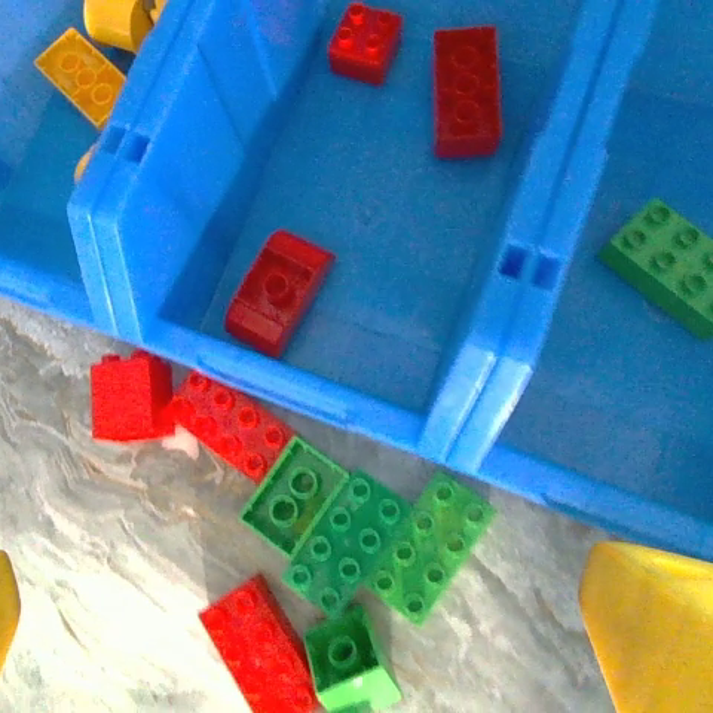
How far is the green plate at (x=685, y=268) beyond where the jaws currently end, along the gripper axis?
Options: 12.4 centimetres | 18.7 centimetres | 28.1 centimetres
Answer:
18.7 centimetres
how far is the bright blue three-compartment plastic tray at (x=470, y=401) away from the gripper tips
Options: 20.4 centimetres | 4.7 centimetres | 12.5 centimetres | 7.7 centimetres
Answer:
12.5 centimetres
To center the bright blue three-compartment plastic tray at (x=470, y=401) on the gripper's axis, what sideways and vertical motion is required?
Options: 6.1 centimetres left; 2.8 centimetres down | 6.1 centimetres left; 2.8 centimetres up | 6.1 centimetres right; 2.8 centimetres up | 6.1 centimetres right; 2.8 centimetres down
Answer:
6.1 centimetres right; 2.8 centimetres down
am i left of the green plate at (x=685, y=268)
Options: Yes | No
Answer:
Yes
